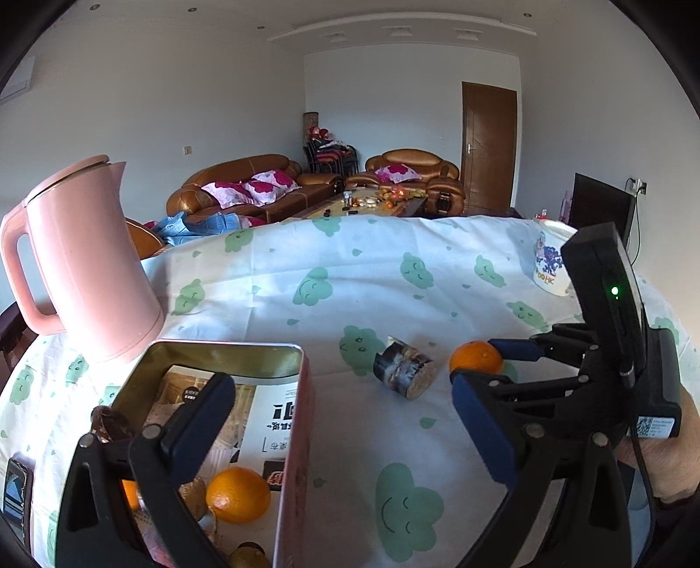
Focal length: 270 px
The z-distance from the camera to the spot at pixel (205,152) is 233 centimeters.
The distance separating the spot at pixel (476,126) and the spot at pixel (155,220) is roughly 435 centimeters.
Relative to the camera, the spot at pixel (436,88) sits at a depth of 291 centimeters.
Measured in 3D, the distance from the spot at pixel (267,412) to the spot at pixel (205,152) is 309 centimeters.
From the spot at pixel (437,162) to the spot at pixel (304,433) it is 389 centimeters.
